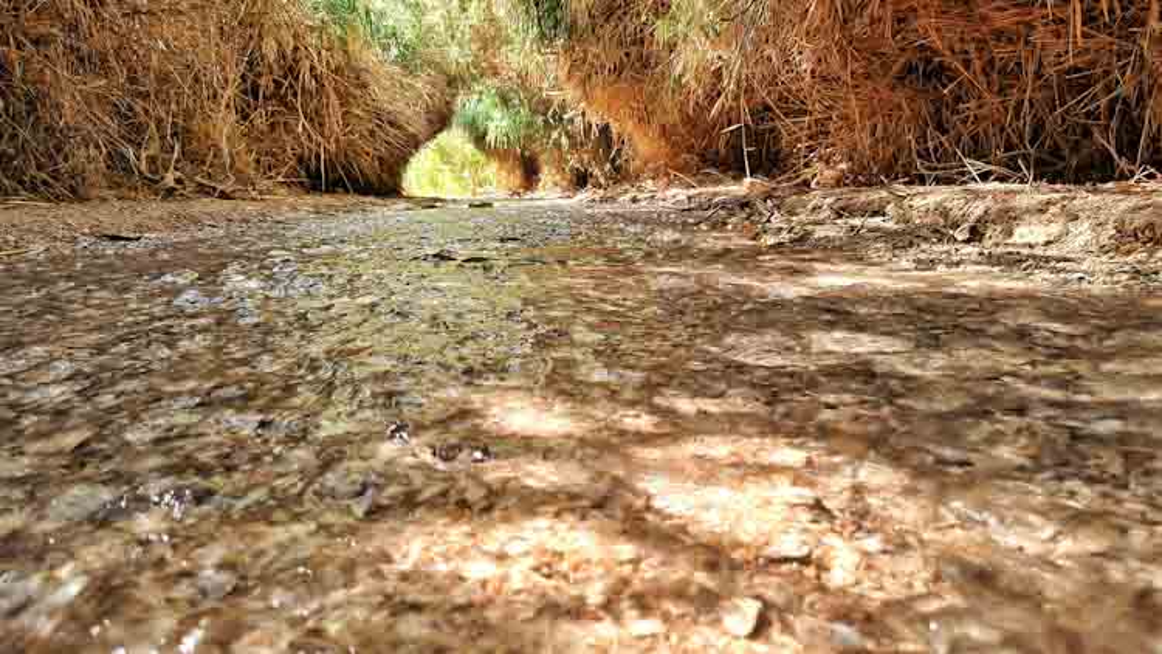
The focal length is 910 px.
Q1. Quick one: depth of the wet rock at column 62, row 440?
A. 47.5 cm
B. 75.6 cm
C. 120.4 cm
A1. B.

